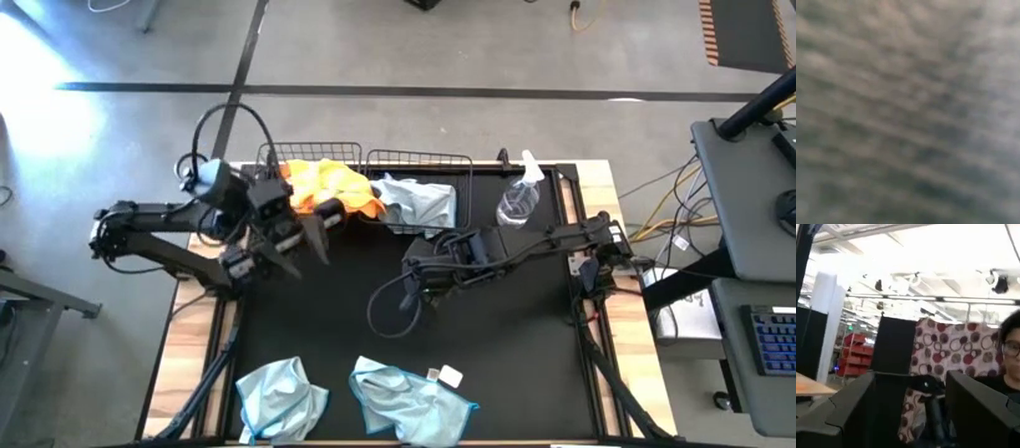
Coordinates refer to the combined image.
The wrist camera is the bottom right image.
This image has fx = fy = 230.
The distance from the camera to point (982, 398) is 8 cm.
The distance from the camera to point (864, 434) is 8 cm.
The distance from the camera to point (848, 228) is 338 cm.
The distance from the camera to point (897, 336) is 267 cm.
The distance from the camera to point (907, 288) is 499 cm.
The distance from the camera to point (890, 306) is 523 cm.
